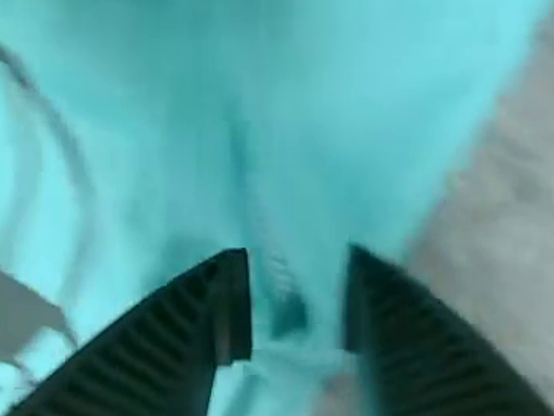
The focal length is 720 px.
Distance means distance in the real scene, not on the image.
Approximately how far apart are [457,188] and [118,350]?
0.335 ft

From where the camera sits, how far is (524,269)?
19.4 centimetres

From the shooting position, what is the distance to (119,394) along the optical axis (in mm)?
97

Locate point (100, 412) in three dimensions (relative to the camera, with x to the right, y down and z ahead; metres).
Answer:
(-0.022, 0.025, 0.094)

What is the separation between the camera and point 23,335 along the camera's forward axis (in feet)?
0.70

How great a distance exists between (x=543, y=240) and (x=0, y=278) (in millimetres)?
147

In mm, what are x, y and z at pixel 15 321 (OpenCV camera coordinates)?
(-75, 32, 212)

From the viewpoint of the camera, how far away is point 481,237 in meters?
0.19

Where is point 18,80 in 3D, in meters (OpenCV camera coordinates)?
(-0.062, -0.031, 0.172)

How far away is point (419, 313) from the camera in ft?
0.37

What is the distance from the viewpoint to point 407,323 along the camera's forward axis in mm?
111

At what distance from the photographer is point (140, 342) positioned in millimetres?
108

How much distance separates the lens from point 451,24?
0.496 feet

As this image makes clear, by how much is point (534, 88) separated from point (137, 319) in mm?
104

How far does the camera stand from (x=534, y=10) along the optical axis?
152mm
